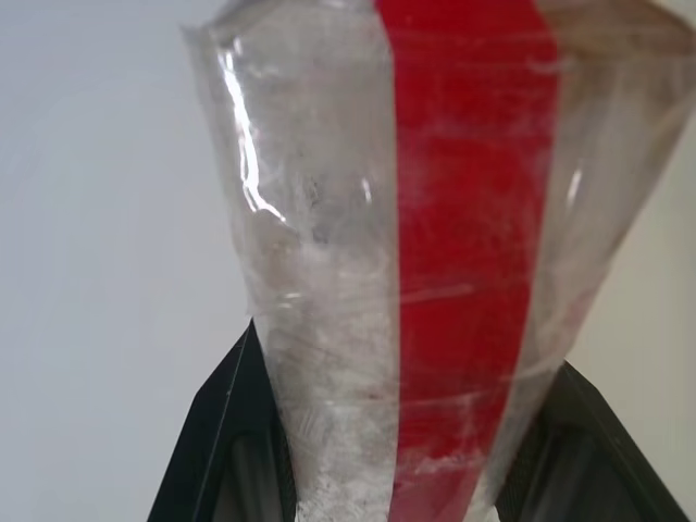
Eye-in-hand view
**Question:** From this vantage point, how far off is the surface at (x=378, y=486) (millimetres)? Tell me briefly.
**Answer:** Roughly 67 mm from the viewpoint.

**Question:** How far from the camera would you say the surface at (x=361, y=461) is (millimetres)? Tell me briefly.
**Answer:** Maybe 65 mm.

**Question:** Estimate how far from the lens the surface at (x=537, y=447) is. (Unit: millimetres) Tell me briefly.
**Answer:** About 66 mm from the camera.

